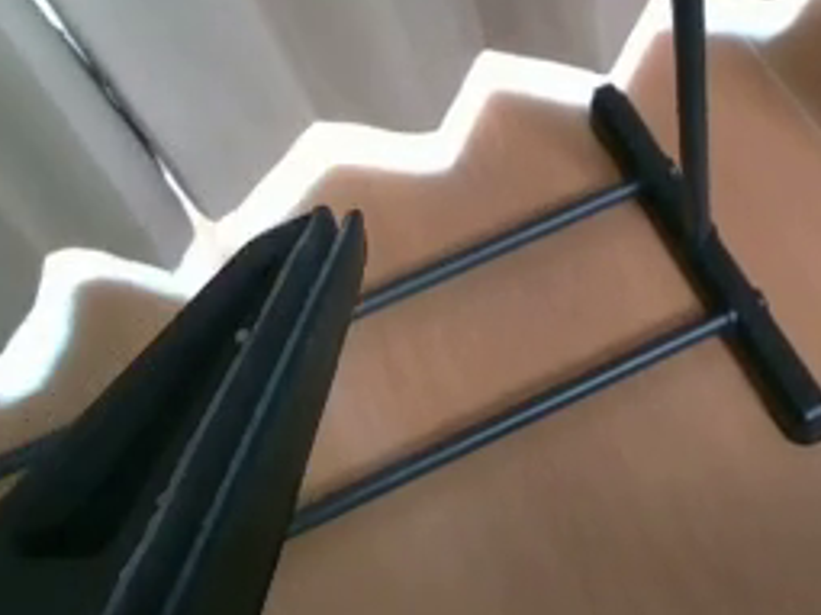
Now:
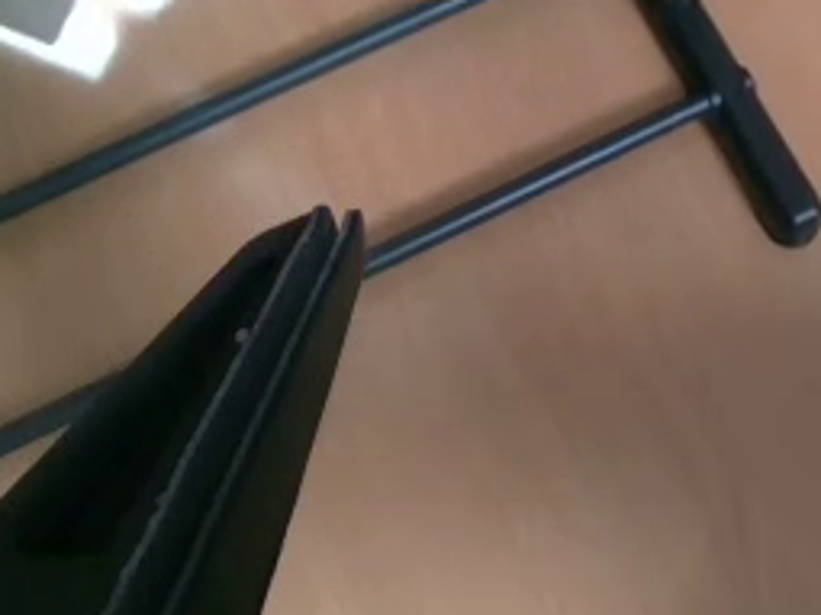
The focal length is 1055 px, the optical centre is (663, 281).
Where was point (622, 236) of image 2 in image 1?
[652, 436]
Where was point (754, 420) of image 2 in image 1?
[774, 600]
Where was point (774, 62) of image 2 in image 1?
[783, 286]
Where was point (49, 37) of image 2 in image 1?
[171, 267]
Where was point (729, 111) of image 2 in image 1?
[744, 325]
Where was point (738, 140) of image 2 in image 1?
[753, 350]
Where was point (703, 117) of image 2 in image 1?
[722, 331]
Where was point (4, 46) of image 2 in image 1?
[128, 284]
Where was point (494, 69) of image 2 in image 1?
[540, 297]
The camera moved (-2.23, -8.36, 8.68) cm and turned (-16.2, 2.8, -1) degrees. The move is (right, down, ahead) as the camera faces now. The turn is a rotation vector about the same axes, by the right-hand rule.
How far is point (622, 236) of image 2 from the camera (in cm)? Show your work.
Match in image 1: (652, 436)
Lens distortion: small
Corrected for the turn = (652, 436) rotated by (16.2, -2.8, 1) degrees = (600, 135)
Disparity in y = 135 - 236 = -101 px
Pixels from centre = 135 - 281 = -146 px
Depth = (focal length * move down - pixels from centre * move ahead) / disparity = (1055 * (-8.36) - (-146) * 8.68) / (-101) = (-8819.8 - (-1267.28)) / (-101) = -7552.52 / (-101) = 74.8 cm
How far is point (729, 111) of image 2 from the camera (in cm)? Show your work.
Match in image 1: (744, 325)
Lens distortion: small
Corrected for the turn = (744, 325) rotated by (16.2, -2.8, 1) degrees = (695, 23)
Disparity in y = 23 - 111 = -88 px
Pixels from centre = 23 - 281 = -258 px
Depth = (focal length * move down - pixels from centre * move ahead) / disparity = (1055 * (-8.36) - (-258) * 8.68) / (-88) = (-8819.8 - (-2239.44)) / (-88) = -6580.36 / (-88) = 74.8 cm
